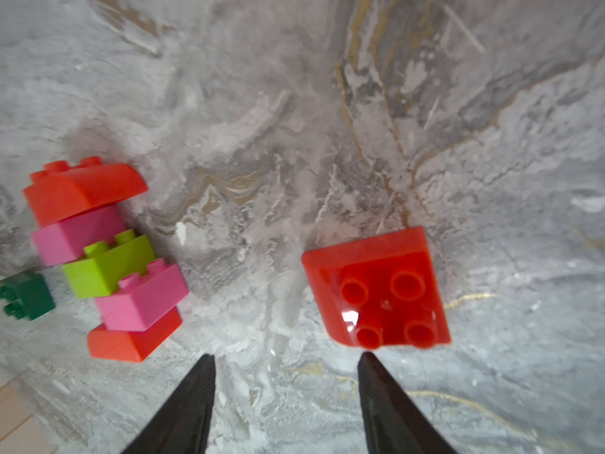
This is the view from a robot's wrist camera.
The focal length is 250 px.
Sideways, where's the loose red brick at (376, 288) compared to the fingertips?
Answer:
3 centimeters right
